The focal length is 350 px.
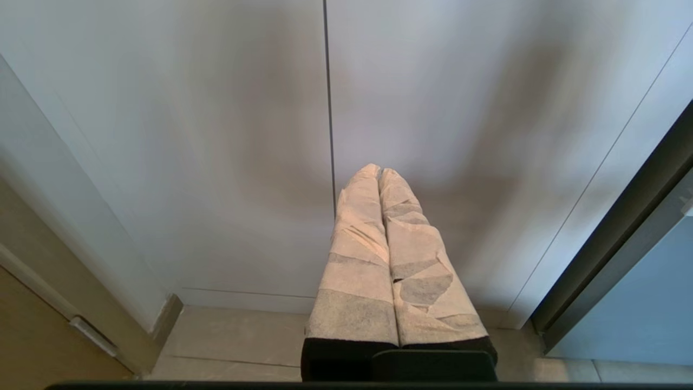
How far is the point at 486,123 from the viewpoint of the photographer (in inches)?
22.10

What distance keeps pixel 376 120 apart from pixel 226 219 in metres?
0.410

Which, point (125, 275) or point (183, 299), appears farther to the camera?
point (183, 299)

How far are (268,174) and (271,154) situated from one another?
0.052m

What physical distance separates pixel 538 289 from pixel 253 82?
820 mm

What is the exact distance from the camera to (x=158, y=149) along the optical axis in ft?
2.119

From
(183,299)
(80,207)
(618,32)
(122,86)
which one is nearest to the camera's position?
(618,32)

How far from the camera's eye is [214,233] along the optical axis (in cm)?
82.2

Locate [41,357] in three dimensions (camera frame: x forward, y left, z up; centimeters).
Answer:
(65.2, 54.5, -28.9)

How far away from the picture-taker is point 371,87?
53.4cm

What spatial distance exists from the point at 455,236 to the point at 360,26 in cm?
48.4

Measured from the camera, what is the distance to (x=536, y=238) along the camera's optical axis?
0.749 meters

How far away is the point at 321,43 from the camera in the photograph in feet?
1.613

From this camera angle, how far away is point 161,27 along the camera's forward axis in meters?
0.488

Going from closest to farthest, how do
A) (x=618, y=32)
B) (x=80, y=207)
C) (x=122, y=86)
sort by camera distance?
(x=618, y=32), (x=122, y=86), (x=80, y=207)

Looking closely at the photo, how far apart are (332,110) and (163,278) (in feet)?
2.399

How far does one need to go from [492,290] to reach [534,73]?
0.595 m

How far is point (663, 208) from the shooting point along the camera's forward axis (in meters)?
0.600

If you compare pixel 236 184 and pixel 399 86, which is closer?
pixel 399 86

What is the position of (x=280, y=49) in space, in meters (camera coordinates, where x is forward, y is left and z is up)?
(0.502, 0.088, 0.210)

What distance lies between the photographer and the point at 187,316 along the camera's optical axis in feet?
3.576

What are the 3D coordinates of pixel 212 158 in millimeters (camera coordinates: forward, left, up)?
(656, 239, 73)

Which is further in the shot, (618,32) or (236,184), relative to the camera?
(236,184)
